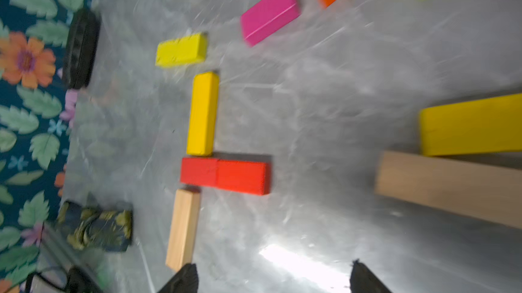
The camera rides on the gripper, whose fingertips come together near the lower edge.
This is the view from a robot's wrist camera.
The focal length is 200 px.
the yellow bar at column 501, row 124 lateral side relative to the gripper:
right
up/down move to align with the yellow bar at column 501, row 124 (tool frame) (centimeters; count down as positive):
-5.3
end effector approach distance the yellow bar at column 501, row 124 (centimeters):
5.2
